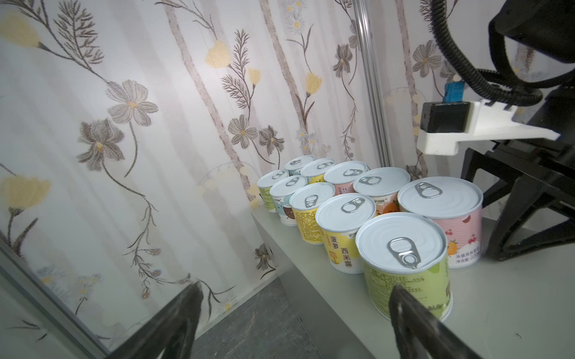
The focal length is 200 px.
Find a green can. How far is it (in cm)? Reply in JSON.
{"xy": [400, 241], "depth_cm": 18.3}
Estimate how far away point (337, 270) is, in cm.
25.4
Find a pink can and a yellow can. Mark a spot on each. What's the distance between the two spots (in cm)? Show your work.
Pink can: pixel (446, 199), depth ≈ 21.0 cm
Yellow can: pixel (310, 196), depth ≈ 32.0 cm
Gap in the image plane ≈ 13.3 cm
Depth gap = 32.0 − 21.0 = 11.0 cm
Total distance = √(gap in the image plane² + depth gap²) = √(13.3² + 11.0²) = 17.3 cm
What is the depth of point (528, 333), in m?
0.15
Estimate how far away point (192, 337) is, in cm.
8.7
